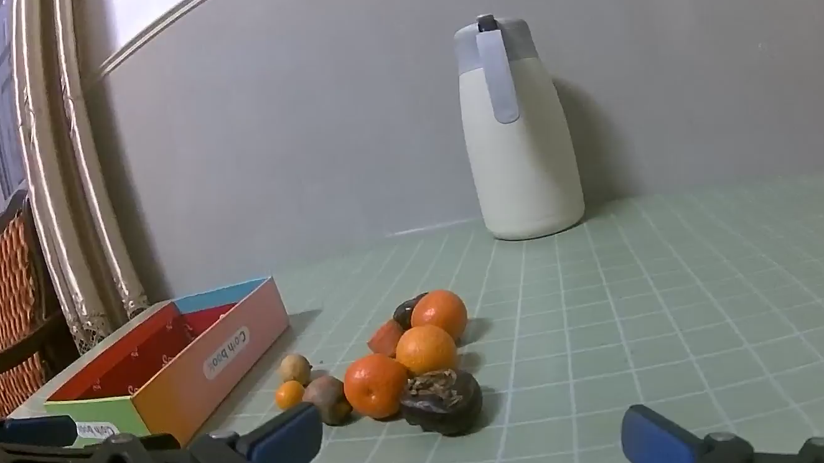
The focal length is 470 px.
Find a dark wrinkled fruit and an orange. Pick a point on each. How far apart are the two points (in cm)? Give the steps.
Dark wrinkled fruit: pixel (441, 402), depth ≈ 24.5 cm
Orange: pixel (376, 379), depth ≈ 27.1 cm
Difference across the image ≈ 4.2 cm
Depth difference = 27.1 - 24.5 = 2.6 cm
Total distance = √(difference across the image² + depth difference²) = √(4.2² + 2.6²) = 4.9 cm
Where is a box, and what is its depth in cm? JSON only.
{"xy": [165, 376], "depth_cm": 28.9}
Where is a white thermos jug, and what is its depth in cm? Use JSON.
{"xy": [524, 168], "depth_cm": 51.8}
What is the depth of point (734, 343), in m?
0.257
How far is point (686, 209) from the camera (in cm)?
52.6
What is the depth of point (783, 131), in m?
0.557
